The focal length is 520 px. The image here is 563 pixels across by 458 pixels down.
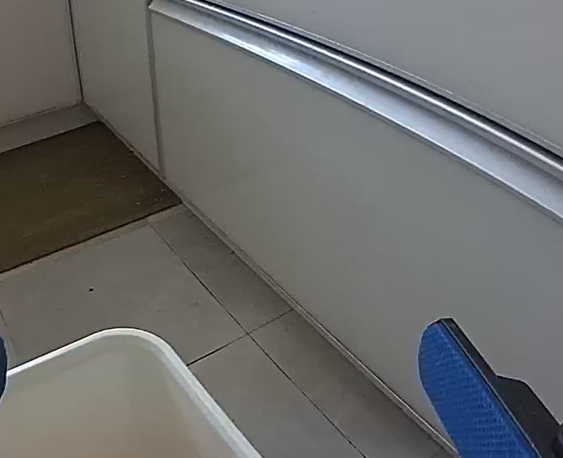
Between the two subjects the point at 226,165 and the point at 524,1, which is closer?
the point at 524,1

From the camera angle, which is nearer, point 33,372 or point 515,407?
point 515,407

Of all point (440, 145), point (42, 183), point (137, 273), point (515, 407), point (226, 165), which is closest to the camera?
point (515, 407)

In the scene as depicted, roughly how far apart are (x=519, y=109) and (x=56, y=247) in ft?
2.45

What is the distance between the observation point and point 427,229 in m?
0.41

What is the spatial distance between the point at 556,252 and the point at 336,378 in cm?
39.5

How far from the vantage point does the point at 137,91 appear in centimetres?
80.1

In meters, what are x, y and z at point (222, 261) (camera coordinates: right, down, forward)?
(-0.094, 0.052, 0.825)

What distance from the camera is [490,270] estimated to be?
1.231ft

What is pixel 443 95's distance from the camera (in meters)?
0.35

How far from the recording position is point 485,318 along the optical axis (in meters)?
0.40

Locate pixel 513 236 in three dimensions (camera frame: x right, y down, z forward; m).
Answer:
(0.168, 0.008, 0.347)

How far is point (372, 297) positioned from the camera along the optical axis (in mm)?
509

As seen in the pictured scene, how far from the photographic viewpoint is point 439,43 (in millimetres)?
336

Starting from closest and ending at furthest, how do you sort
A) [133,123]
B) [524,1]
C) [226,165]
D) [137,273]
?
[524,1] → [226,165] → [137,273] → [133,123]

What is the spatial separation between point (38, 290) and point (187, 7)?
0.48m

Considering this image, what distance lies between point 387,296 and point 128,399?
0.26 m

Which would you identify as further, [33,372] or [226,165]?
[226,165]

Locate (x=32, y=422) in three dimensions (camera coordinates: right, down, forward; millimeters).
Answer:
(-183, 151, 339)

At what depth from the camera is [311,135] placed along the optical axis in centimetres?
49.3

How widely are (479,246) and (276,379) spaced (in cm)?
36.4

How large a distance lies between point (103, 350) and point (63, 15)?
841mm

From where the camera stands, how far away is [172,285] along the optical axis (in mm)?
773
